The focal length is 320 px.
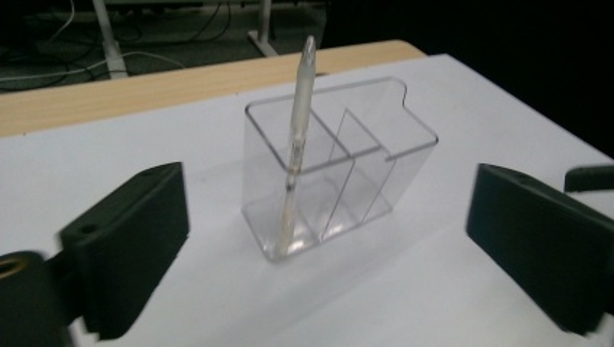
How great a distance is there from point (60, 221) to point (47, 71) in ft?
4.716

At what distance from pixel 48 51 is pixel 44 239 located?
1596mm

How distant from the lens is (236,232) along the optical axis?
0.807ft

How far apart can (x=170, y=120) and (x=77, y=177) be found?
0.321ft

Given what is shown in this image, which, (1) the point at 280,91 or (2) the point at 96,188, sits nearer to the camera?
(2) the point at 96,188

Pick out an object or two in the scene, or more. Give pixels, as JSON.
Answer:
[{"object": "pale pen", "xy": [299, 145]}]

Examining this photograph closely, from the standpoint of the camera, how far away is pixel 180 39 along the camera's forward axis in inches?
63.23

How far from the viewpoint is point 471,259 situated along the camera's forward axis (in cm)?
26.7

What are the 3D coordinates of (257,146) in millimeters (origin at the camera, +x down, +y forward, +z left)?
(-16, 184, 29)

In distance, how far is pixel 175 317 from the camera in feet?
0.647

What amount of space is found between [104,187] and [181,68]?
135.2 cm

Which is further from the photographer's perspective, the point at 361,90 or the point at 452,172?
the point at 452,172

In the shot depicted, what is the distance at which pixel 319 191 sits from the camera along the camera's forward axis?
0.612 feet

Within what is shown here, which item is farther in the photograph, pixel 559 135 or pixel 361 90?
pixel 559 135

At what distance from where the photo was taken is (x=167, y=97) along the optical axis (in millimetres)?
370

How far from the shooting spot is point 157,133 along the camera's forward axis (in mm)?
302

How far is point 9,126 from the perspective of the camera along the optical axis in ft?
0.987

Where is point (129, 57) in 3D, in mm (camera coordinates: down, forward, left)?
(-534, 1426, 811)
